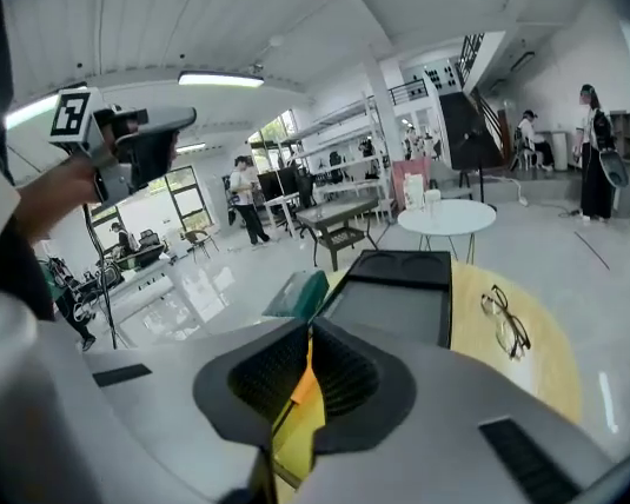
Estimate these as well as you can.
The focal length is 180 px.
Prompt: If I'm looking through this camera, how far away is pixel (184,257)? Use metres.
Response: Looks like 4.744 m.

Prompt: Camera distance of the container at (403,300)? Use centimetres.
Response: About 28.9 cm.

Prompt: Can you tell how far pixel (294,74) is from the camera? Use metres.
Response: The depth is 2.354 m.

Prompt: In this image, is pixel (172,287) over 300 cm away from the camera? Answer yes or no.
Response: no

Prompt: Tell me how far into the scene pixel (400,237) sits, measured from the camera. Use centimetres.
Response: Roughly 214.7 cm from the viewpoint.

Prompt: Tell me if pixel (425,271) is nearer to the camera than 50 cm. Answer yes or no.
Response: yes

